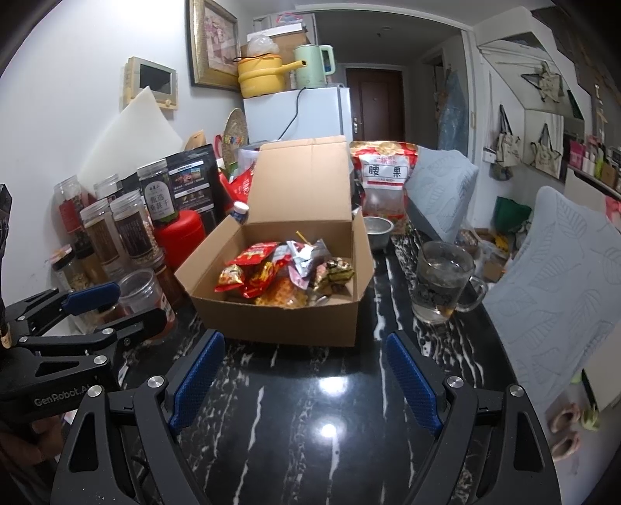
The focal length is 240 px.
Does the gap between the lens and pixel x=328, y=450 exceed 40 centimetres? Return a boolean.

False

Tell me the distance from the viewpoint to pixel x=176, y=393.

6.8 centimetres.

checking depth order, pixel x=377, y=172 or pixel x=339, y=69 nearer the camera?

Pixel x=377, y=172.

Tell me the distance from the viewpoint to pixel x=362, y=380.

Somewhere near 27.4 centimetres.

